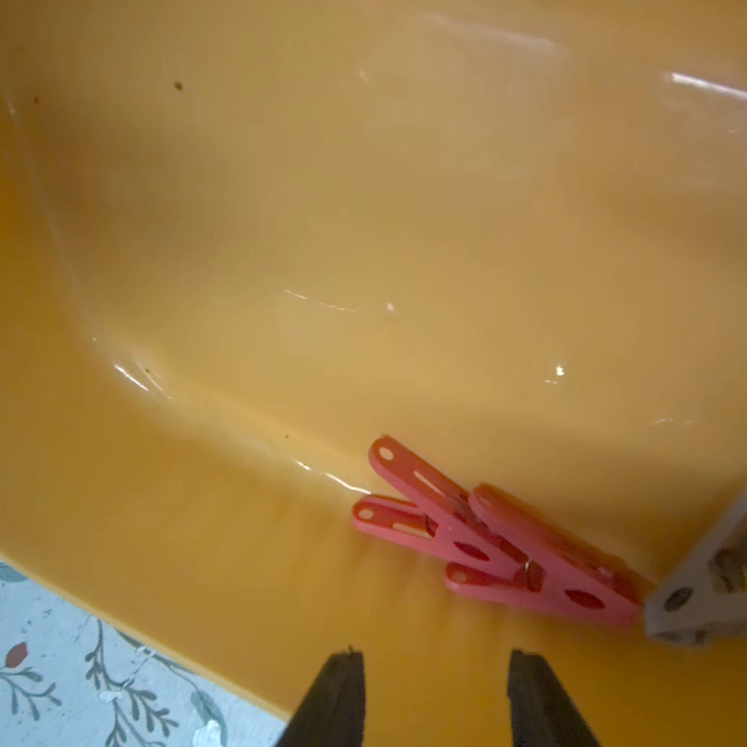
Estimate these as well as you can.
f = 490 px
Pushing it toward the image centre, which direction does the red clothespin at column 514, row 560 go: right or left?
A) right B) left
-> B
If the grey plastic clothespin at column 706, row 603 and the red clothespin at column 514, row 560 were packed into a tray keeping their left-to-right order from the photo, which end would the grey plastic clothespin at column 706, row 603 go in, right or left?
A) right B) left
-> A
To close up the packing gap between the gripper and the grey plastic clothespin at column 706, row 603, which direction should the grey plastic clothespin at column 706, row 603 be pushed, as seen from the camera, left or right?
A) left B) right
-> A
